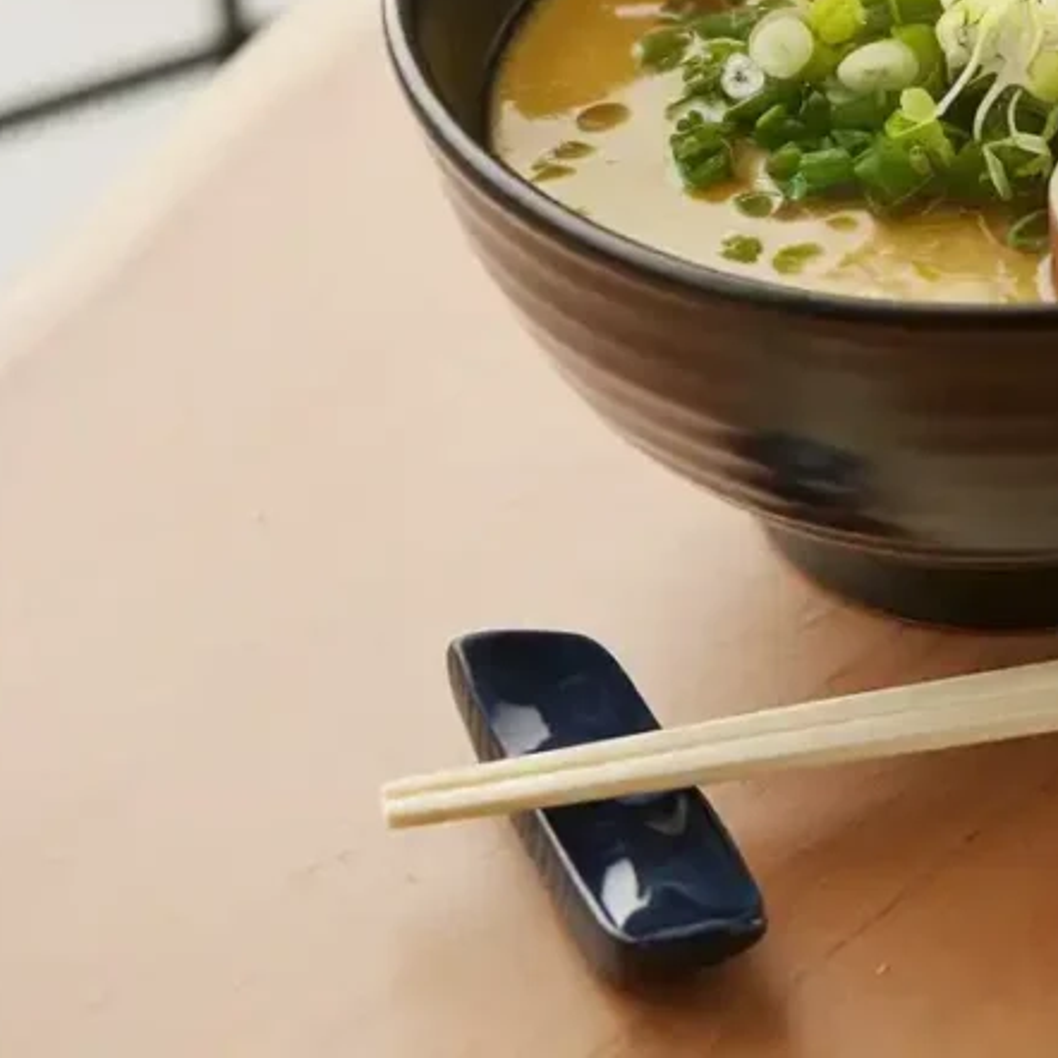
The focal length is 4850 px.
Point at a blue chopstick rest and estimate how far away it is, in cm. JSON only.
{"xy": [613, 846], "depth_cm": 66.8}
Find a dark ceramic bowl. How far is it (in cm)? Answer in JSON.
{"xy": [1001, 388], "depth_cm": 64.4}
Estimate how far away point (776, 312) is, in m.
0.64
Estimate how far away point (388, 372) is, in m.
0.76
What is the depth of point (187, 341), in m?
0.77
